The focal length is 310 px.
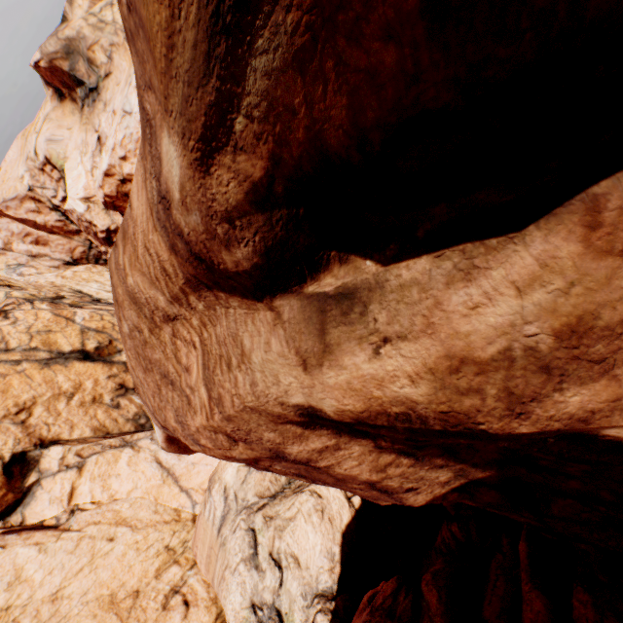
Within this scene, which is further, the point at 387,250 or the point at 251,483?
the point at 251,483

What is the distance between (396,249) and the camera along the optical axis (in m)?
2.95

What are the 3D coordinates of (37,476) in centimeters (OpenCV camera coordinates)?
(-1588, 956, 1805)

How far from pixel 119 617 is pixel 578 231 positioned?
20.1m

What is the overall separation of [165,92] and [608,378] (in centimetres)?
436

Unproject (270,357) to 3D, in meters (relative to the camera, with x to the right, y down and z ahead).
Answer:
(-0.50, 0.56, 3.77)

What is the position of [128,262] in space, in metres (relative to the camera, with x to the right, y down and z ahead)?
(-2.91, -0.78, 4.97)

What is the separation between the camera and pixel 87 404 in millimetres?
21828

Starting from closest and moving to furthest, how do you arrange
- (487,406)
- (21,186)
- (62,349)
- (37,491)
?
(487,406) → (37,491) → (62,349) → (21,186)

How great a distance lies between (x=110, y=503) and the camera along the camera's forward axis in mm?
17578

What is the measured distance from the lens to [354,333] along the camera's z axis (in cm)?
318

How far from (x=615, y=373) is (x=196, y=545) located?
18.4m

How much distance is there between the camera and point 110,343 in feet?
83.1

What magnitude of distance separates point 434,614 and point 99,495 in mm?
18414

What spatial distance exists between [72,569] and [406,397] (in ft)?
65.7

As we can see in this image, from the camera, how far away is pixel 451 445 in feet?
14.0

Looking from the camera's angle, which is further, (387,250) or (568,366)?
(387,250)

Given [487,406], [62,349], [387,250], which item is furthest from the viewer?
[62,349]

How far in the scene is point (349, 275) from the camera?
3.32m

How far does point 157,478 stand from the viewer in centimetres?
1842

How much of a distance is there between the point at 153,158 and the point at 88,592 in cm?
1928

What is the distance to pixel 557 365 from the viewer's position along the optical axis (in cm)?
235

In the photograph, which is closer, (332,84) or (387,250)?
(332,84)
